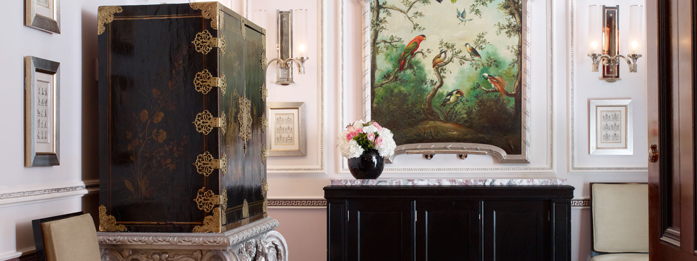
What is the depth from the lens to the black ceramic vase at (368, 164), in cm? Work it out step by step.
Opposite edges: (347, 164), (384, 164)
Actual size across the line of sight ~ 31.3 cm
Size in the image = 384 - 347 = 37 px
Focal length ~ 550 px
Distance from the camera = focal length * actual size / size in the image = 550 * 31.3 / 37 = 465.3 cm
